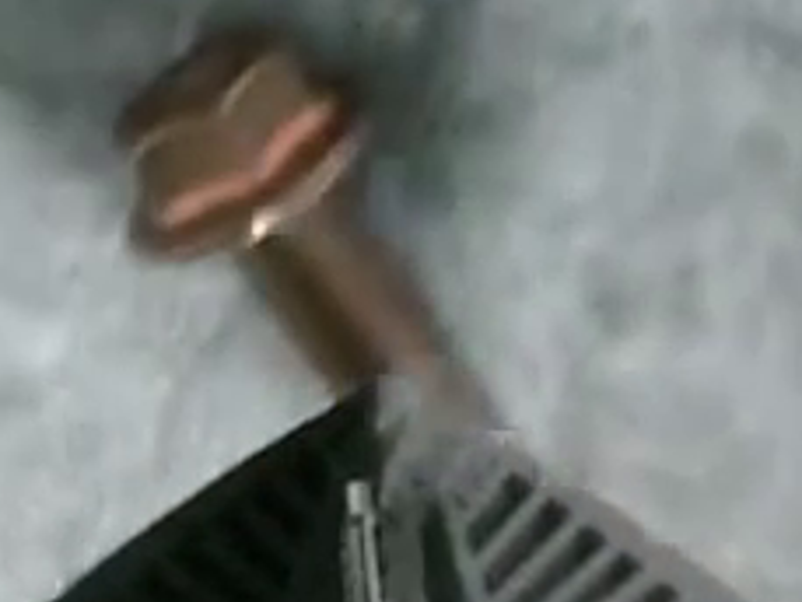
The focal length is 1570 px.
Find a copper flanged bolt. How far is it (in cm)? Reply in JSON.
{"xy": [246, 145], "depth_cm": 12.4}
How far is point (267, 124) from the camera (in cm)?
12.4
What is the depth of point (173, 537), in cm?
11.2
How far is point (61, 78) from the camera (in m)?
0.127
